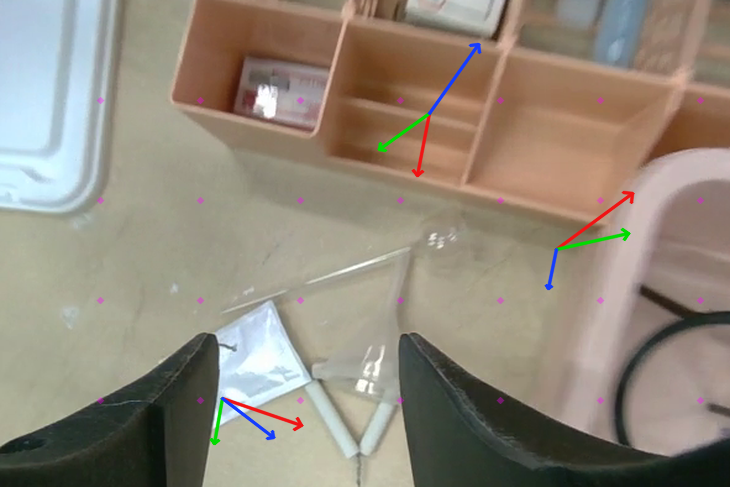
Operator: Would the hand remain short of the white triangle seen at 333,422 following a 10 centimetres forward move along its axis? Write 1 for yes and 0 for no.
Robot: 0
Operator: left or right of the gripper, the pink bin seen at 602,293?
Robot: right
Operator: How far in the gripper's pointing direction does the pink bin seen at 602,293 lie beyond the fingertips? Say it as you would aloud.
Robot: four centimetres
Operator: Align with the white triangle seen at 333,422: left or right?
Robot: right
